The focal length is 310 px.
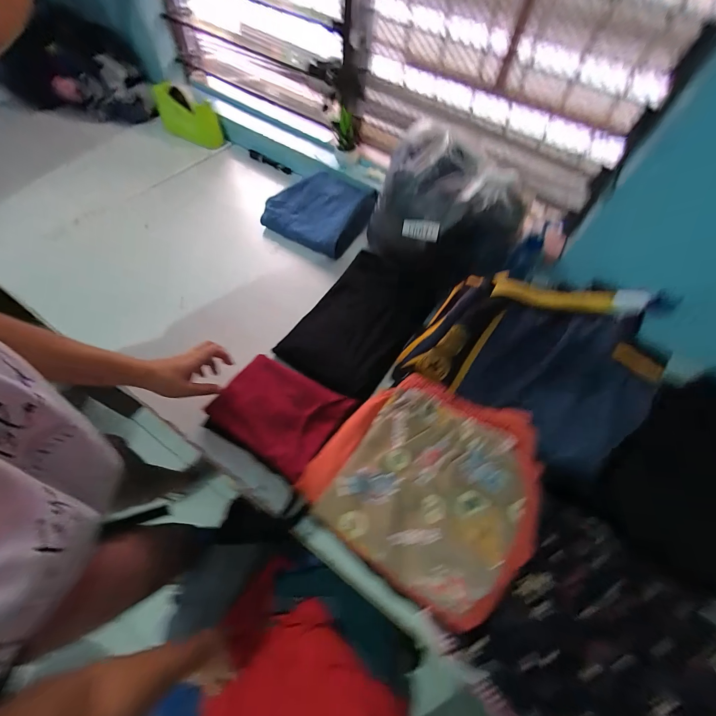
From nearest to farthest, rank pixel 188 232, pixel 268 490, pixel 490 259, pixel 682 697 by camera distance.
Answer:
1. pixel 682 697
2. pixel 268 490
3. pixel 490 259
4. pixel 188 232

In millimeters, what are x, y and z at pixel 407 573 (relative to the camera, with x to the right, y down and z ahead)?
(49, 212, 306)

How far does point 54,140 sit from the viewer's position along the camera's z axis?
3.065 ft

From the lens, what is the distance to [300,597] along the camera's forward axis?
0.56 metres

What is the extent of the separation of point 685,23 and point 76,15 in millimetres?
1398

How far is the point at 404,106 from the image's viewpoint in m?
0.81

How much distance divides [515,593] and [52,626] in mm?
512

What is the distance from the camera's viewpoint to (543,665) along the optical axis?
0.28 m

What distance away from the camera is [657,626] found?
0.899ft

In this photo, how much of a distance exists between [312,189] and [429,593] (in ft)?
2.67

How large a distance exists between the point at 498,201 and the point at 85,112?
3.957 feet

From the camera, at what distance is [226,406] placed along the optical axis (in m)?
0.50

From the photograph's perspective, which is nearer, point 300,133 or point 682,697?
point 682,697

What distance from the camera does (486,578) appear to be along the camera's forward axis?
0.29 m

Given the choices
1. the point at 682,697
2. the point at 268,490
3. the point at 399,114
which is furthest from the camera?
the point at 399,114

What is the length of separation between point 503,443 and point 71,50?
4.605ft

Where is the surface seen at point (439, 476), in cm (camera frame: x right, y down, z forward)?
(8.4, 12.2, 32.0)

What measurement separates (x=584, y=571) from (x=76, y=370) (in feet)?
1.94

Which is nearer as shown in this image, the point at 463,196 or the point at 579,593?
the point at 579,593

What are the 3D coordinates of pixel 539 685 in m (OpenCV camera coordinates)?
(0.164, 0.297, 0.281)

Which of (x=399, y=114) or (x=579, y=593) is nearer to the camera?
(x=579, y=593)

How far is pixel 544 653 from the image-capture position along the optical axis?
0.932ft

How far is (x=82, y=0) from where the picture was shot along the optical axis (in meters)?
0.80
